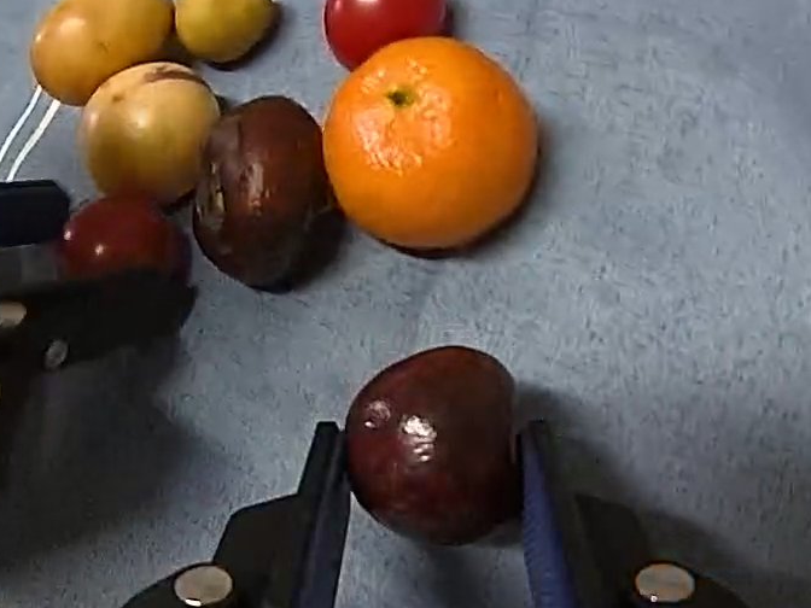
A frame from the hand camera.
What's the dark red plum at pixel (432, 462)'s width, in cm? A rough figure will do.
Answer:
3
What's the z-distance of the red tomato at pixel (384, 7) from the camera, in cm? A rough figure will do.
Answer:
17
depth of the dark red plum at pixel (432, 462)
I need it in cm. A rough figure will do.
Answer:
11
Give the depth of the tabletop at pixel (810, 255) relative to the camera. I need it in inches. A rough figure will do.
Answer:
5
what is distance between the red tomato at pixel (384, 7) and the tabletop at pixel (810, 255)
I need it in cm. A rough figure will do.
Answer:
11
